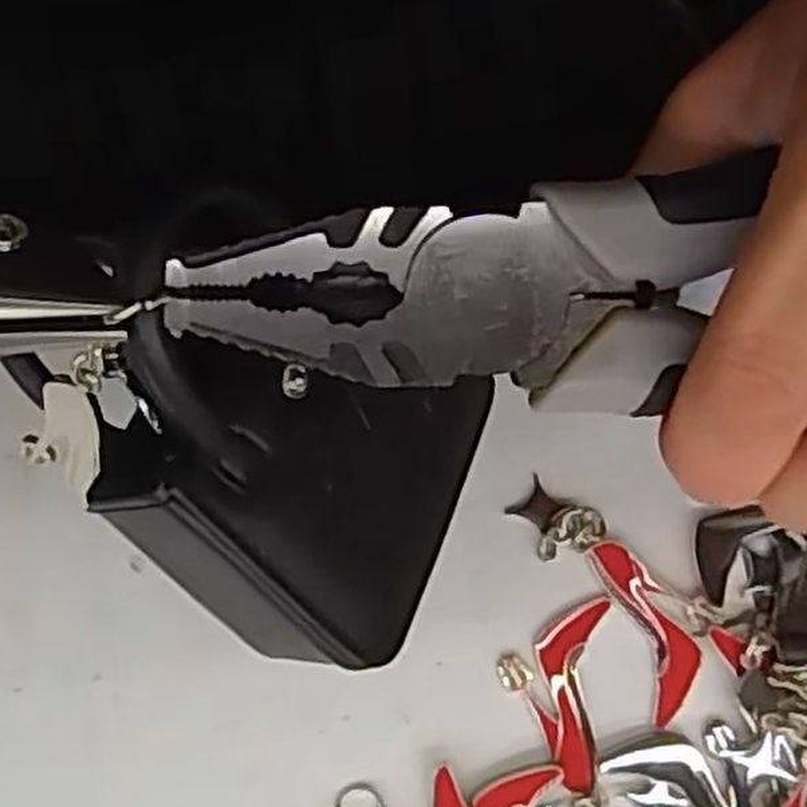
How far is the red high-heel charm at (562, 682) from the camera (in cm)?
24.8
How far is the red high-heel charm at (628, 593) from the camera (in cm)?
25.6
